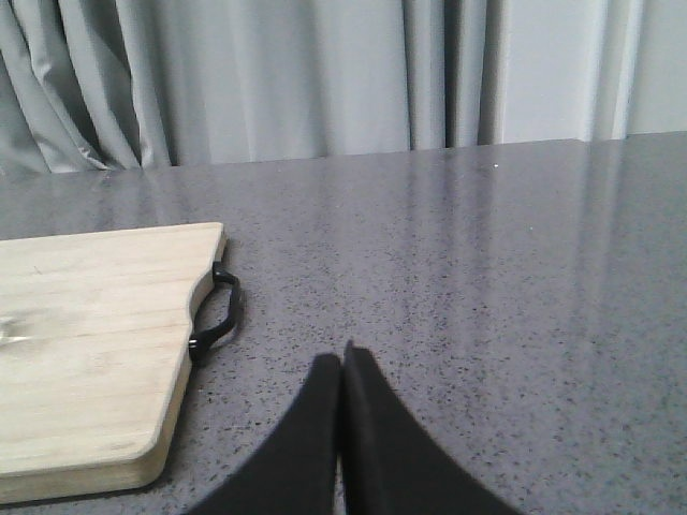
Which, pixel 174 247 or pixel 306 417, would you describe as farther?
pixel 174 247

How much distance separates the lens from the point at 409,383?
0.267 metres

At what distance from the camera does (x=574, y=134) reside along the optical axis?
76.6 cm

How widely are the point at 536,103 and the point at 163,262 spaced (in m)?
0.583

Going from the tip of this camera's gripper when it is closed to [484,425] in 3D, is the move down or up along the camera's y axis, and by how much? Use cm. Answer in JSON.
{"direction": "down", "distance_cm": 4.9}

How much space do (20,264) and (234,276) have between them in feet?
0.515

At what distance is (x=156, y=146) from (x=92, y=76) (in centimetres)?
11.4

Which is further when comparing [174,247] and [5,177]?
[5,177]

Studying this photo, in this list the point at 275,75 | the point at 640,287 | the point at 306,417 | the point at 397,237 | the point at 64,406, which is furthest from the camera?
the point at 275,75

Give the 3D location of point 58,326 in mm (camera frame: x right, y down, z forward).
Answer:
(-164, 46, 301)

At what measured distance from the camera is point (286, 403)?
0.840 ft

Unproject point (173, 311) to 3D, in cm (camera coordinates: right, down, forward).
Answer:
(-10.2, 3.9, 31.1)

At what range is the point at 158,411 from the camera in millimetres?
227

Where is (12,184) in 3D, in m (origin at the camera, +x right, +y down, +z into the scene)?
(-0.441, -0.082, 0.699)

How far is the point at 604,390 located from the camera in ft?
0.835

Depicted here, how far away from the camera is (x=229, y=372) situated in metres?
0.283

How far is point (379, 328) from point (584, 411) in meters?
0.119

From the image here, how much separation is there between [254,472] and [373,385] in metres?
0.030

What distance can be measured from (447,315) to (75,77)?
0.619 metres

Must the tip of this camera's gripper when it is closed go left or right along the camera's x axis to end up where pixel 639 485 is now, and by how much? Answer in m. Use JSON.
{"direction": "right", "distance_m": 0.111}

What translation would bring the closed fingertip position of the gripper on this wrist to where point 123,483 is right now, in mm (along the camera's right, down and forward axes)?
(-88, 61, 91)

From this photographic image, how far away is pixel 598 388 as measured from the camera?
0.255 m

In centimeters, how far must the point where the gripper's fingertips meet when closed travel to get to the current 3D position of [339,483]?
9.9

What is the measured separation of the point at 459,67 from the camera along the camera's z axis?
0.733 meters

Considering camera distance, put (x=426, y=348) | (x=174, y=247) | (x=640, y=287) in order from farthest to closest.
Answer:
(x=174, y=247) > (x=640, y=287) > (x=426, y=348)

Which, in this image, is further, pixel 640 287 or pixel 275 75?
pixel 275 75

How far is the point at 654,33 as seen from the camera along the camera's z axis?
2.346ft
